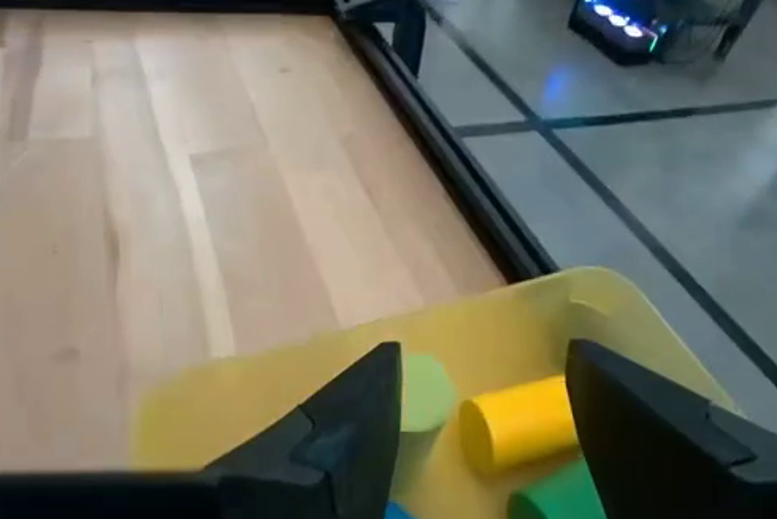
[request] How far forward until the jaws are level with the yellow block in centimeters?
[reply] ~7.9 cm.
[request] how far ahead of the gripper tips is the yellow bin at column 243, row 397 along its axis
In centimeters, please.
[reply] ~4.7 cm.
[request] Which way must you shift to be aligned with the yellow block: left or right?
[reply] Right.
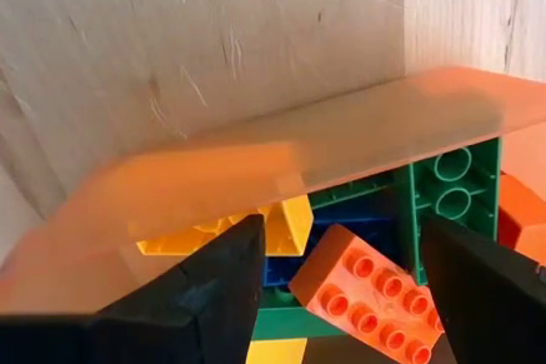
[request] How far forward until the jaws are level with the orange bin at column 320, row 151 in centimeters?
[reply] ~1.4 cm.
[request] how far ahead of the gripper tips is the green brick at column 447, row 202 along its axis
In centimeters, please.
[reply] ~3.6 cm.
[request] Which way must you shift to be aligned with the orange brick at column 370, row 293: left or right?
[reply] Right.
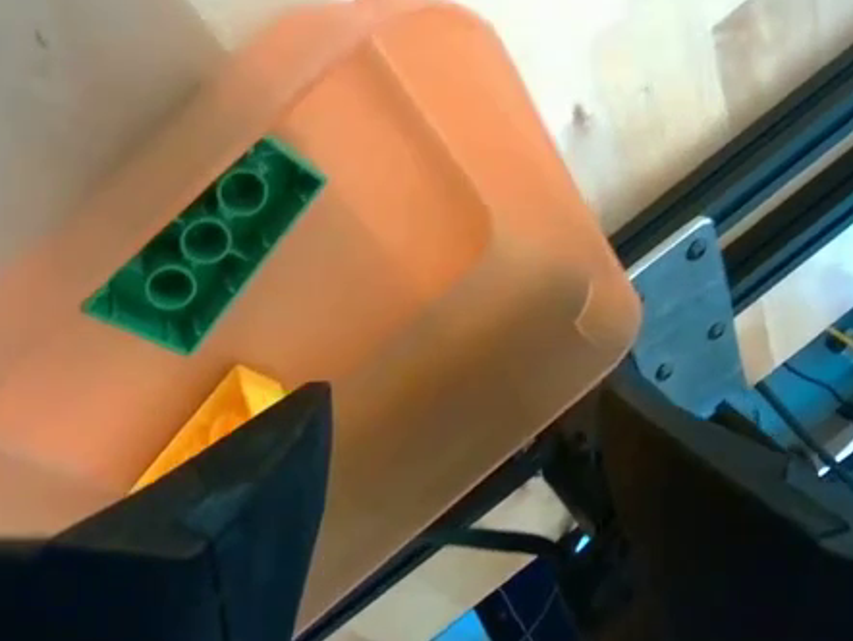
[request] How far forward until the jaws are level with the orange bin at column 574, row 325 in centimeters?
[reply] ~11.6 cm.
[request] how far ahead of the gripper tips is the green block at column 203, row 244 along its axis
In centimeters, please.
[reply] ~6.4 cm.
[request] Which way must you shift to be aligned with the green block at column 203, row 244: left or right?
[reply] Left.
